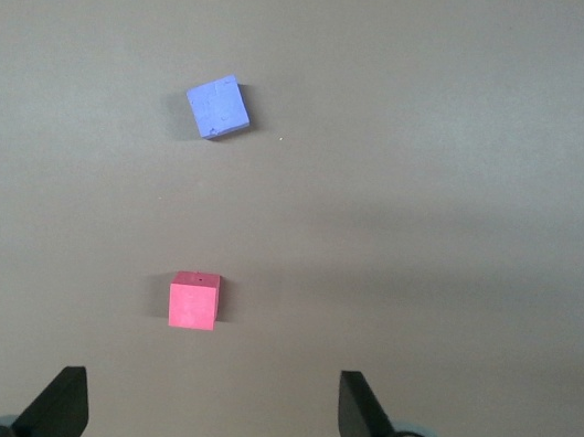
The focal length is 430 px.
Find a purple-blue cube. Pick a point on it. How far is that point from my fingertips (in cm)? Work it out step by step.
Where the fingertips would meet: at (213, 394), depth ~ 16.4 cm
Purple-blue cube: at (218, 108), depth ~ 51.0 cm
Ahead = object depth - fingertip depth = 51.0 - 16.4 = 34.6 cm
Right of the fingertips ~ -1.7 cm
Down from the fingertips ~ -21.1 cm
Distance = sqrt(ahead**2 + right**2 + down**2) = sqrt(34.6**2 + (-1.7)**2 + (-21.1)**2) = 40.6 cm
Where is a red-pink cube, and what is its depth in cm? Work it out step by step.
Location: (194, 300)
Edge pixels: (191, 328), (196, 272)
Span in pixels = sqrt((196 - 191)**2 + (328 - 272)**2) = 56 px
Actual span ~ 7.8 cm
Depth = focal length * actual span / span in pixels = 430 * 7.8 / 56 = 59.9 cm
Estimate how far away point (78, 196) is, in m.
0.59
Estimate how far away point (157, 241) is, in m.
0.60
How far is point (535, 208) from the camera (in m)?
0.58
